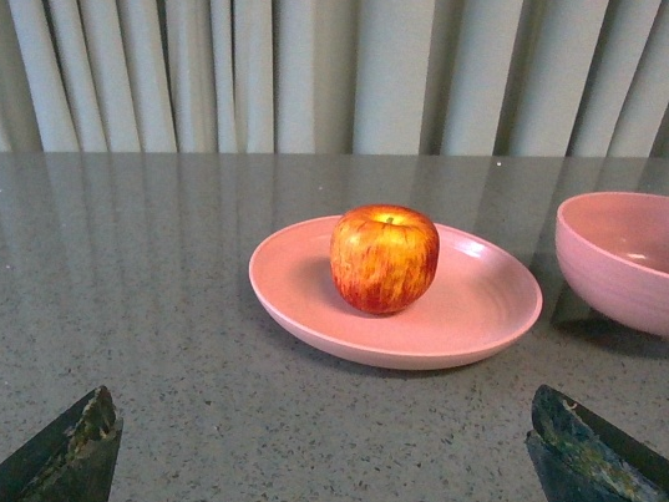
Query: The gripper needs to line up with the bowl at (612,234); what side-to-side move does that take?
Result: 24.9 cm to the right
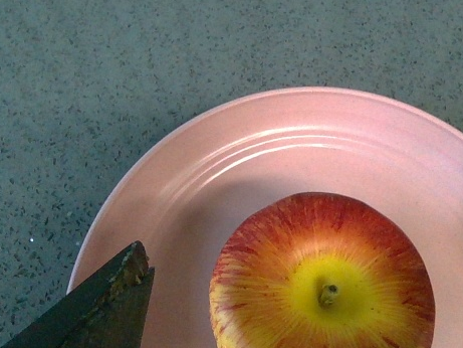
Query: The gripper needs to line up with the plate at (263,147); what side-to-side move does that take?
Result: 1.3 cm to the left
